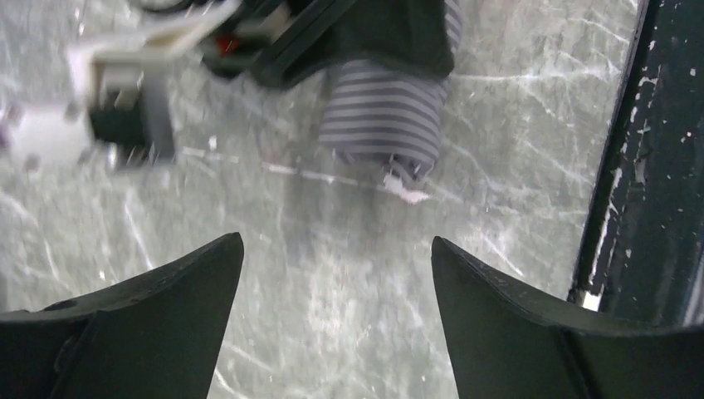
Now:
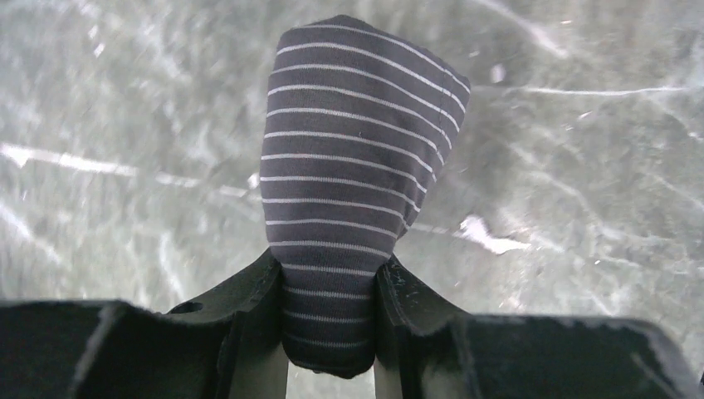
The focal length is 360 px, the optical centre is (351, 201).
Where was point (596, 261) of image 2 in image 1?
[486, 209]
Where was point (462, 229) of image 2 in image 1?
[384, 184]
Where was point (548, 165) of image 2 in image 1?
[447, 131]
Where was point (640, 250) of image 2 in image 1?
[517, 200]
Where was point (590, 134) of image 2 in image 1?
[478, 108]
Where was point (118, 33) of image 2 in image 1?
[99, 16]
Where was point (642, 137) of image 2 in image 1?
[514, 112]
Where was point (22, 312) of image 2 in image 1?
on the gripper
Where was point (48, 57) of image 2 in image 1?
[32, 33]
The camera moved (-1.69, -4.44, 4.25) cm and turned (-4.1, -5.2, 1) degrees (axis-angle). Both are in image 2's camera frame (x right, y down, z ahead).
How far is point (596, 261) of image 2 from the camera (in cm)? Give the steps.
In image 1: (486, 209)
Lens distortion: small
Without the rotation = (486, 209) rotated by (4.1, 5.2, -1) degrees = (525, 180)
Disparity in y = 180 - 261 = -81 px
Pixels from centre = 180 - 201 = -21 px
Depth = (focal length * move down - pixels from centre * move ahead) / disparity = (360 * (-4.44) - (-21) * 4.25) / (-81) = (-1598.4 - (-89.25)) / (-81) = -1509.15 / (-81) = 18.6 cm
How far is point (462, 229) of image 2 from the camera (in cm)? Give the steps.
In image 1: (384, 184)
Lens distortion: small
Without the rotation = (384, 184) rotated by (4.1, 5.2, -1) degrees = (417, 157)
Disparity in y = 157 - 229 = -72 px
Pixels from centre = 157 - 201 = -44 px
Depth = (focal length * move down - pixels from centre * move ahead) / disparity = (360 * (-4.44) - (-44) * 4.25) / (-72) = (-1598.4 - (-187)) / (-72) = -1411.4 / (-72) = 19.6 cm
